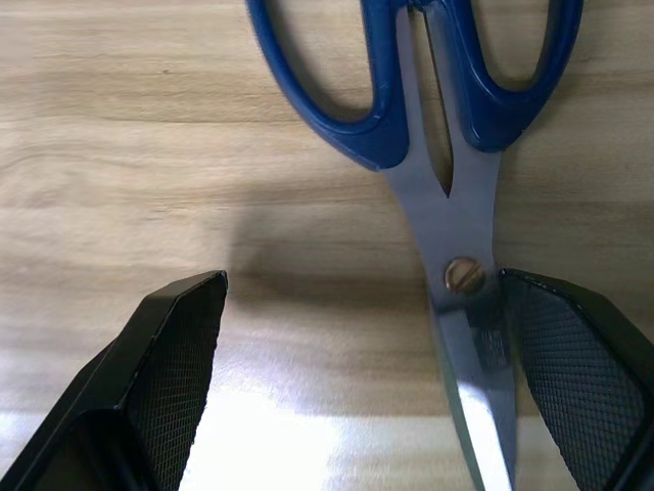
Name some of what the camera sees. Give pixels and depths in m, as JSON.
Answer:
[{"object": "blue-handled scissors", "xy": [451, 153], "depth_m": 0.101}]

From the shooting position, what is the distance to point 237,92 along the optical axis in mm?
108

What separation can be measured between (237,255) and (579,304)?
3.13 inches

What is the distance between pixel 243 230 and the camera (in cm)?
10.9

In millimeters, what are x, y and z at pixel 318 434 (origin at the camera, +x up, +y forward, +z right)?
(-50, 107, -2)

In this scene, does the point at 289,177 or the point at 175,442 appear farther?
the point at 289,177

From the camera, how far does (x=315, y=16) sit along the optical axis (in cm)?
10.4

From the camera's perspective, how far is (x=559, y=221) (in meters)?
0.103

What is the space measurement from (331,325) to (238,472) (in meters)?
0.048

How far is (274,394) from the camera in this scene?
0.108 m

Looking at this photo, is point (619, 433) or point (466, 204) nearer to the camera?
point (619, 433)

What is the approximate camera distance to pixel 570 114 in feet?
0.337

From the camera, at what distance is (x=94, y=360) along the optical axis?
0.064 metres

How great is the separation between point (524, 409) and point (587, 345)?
37 millimetres

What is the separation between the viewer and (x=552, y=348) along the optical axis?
3.08 inches

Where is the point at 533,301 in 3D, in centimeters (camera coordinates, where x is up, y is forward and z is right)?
(-1.1, 8.4, 4.4)

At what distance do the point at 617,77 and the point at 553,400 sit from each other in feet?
0.273

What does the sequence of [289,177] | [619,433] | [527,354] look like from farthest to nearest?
[289,177]
[527,354]
[619,433]
